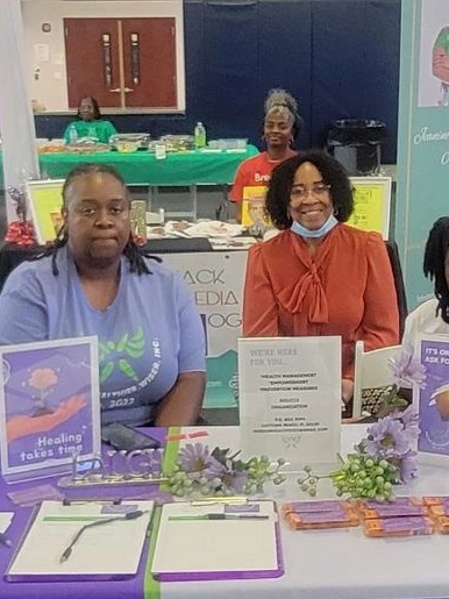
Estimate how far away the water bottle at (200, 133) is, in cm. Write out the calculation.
Edges: (200, 122), (200, 148)
True span across the line of sight ≈ 20.8 cm
Span in pixels = 148 - 122 = 26 px
Focal length ≈ 940 px
Distance = focal length × true span / span in pixels = 940 × 20.8 / 26 = 752.0 cm
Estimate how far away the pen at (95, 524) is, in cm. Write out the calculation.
Edges: (59, 560), (144, 509)
True span across the line of sight ≈ 14.7 cm
Span in pixels = √((144 - 59)² + (560 - 509)²) = 99 px
Distance = focal length × true span / span in pixels = 940 × 14.7 / 99 = 139.6 cm
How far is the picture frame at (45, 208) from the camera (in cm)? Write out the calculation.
Edges: (45, 179), (45, 244)
True span across the line of sight ≈ 25.9 cm
Span in pixels = 244 - 179 = 65 px
Distance = focal length × true span / span in pixels = 940 × 25.9 / 65 = 374.6 cm
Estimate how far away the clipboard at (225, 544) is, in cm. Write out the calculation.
Edges: (154, 541), (279, 537)
True span across the line of sight ≈ 17.8 cm
Span in pixels = √((279 - 154)² + (541 - 537)²) = 125 px
Distance = focal length × true span / span in pixels = 940 × 17.8 / 125 = 133.9 cm
